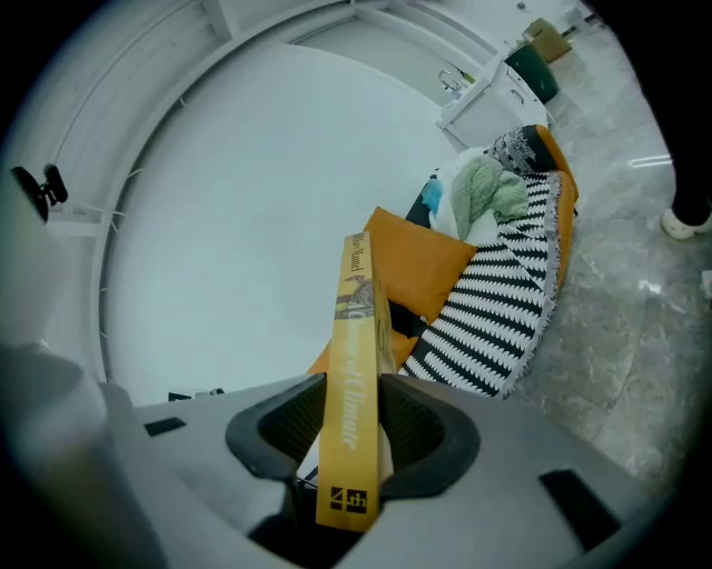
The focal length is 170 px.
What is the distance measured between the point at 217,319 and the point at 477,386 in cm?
127.2

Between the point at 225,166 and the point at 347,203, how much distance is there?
792mm

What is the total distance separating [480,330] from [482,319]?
0.120 feet

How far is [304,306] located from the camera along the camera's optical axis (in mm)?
888

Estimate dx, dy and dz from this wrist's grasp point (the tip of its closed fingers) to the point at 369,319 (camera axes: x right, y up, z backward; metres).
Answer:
(0.016, 0.028, -0.011)

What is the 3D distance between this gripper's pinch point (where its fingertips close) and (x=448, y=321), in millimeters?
581

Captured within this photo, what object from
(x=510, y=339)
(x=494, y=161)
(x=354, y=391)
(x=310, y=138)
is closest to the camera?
(x=354, y=391)

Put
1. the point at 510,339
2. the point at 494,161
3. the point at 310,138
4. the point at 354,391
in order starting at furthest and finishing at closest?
the point at 310,138, the point at 494,161, the point at 510,339, the point at 354,391

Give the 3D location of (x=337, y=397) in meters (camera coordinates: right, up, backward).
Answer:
(-0.012, -0.070, -0.093)

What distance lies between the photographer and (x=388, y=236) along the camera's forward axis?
0.73 metres

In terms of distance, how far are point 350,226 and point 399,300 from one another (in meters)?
0.46

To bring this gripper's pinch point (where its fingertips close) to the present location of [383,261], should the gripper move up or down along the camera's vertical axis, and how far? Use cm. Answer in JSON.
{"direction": "up", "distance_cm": 15.5}

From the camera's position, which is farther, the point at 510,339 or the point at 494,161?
the point at 494,161

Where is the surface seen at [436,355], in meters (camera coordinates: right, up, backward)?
(0.278, -0.247, -0.534)

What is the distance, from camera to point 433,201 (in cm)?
75.6

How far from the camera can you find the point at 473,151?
556 mm

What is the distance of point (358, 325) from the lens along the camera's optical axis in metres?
0.12

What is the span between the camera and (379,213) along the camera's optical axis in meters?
0.76

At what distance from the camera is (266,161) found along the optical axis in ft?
2.46

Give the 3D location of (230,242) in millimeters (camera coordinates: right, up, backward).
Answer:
(-706, 235, -794)

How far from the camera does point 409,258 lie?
0.68 m

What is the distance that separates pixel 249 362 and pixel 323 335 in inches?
20.65

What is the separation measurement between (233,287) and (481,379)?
3.827 ft

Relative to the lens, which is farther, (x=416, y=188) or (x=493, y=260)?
(x=416, y=188)

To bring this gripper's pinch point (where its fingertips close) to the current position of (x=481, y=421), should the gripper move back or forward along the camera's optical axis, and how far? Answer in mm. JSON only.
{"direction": "back", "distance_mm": 67}

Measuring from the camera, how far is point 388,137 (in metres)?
0.80

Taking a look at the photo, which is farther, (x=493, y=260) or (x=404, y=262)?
(x=404, y=262)
